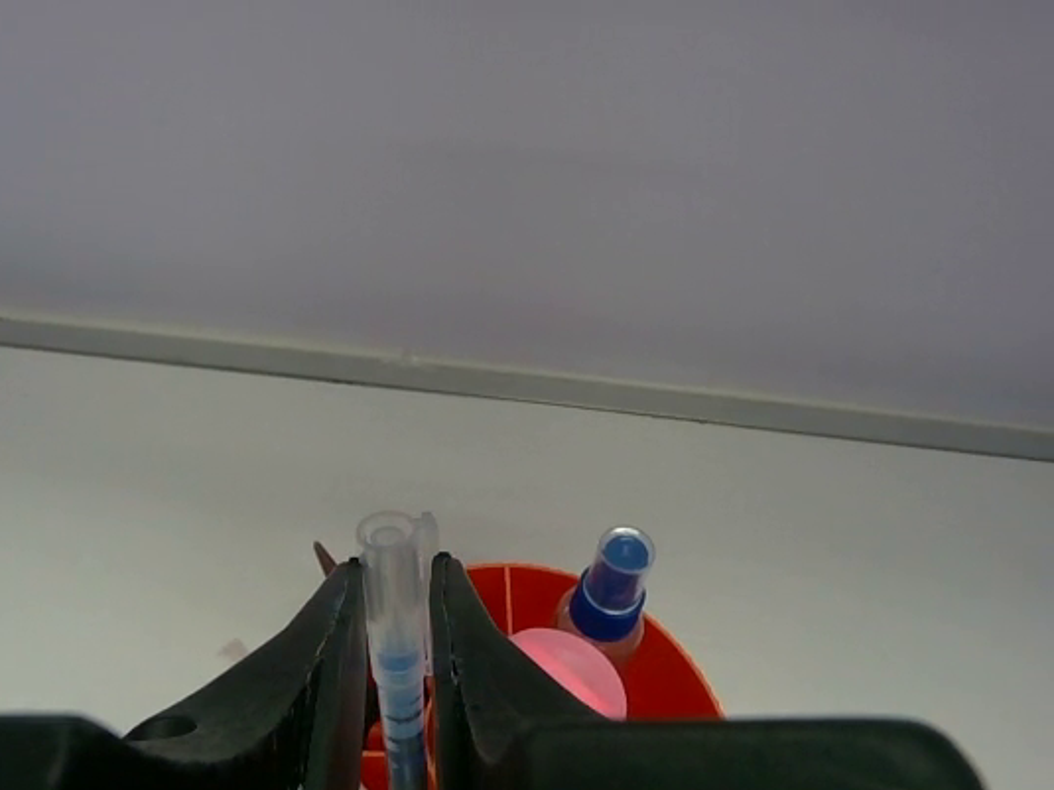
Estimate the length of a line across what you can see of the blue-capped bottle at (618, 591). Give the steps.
Actual size ≈ 2.2 cm
Edges: (584, 571), (643, 607)
Size in pixels = √((643 - 584)² + (607 - 571)²) = 69 px
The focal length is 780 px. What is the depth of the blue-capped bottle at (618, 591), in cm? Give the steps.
Depth = focal length × actual size / size in pixels = 780 × 2.2 / 69 = 24.9 cm
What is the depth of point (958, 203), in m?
0.385
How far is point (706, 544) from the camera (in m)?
0.419
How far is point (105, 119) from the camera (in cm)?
41.0
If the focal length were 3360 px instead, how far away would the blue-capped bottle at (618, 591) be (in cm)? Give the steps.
Depth = focal length × actual size / size in pixels = 3360 × 2.2 / 69 = 107.1 cm
